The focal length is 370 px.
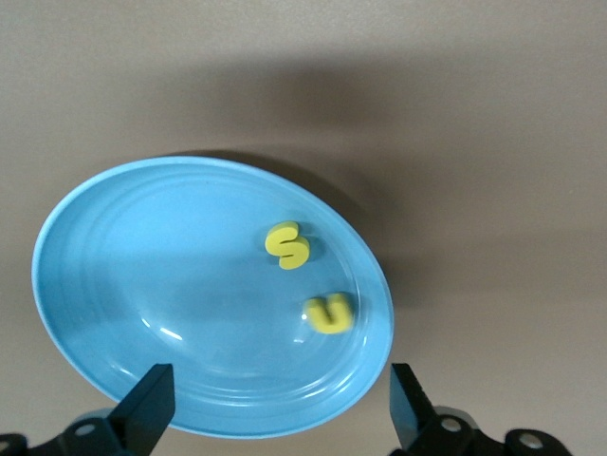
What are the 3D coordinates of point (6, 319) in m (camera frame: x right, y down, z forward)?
(-0.202, 0.059, 0.245)

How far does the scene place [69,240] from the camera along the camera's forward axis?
0.626ft

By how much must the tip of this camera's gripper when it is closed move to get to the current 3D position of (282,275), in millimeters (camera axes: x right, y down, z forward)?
(-3, -38, 42)

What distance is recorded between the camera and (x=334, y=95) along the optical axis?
0.545 feet

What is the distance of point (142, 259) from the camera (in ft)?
0.676

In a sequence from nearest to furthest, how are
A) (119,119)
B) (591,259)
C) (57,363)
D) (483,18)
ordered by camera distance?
(483,18)
(119,119)
(591,259)
(57,363)

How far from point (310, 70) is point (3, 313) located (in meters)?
0.251

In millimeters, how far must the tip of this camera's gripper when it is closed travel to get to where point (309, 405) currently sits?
91

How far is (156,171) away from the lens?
0.553ft

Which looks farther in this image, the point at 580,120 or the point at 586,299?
the point at 586,299

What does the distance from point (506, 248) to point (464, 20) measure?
116 millimetres

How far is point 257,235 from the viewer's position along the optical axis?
19.5 cm

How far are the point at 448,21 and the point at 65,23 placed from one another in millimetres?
163

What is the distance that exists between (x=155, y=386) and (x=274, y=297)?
0.092 meters

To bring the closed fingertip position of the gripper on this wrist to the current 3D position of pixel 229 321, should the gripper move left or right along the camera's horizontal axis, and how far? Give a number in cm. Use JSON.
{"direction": "left", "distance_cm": 3.7}

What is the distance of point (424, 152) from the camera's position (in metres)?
0.176

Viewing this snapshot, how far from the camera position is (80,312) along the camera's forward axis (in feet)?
0.706

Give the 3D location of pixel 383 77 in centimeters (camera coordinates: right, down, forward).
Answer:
(3.4, -6.8, 16.2)

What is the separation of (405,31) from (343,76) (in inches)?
1.20

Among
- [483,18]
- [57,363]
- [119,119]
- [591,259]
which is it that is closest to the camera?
[483,18]

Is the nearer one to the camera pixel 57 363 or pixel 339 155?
pixel 339 155

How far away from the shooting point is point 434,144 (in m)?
0.174

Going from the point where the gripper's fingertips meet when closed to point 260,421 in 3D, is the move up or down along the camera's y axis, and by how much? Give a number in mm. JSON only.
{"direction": "down", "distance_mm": 66}

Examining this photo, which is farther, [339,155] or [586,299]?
[586,299]

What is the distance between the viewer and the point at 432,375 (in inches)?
9.74

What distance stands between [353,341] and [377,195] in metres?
0.090

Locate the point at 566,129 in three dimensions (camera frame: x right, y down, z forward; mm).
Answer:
(120, -47, 168)
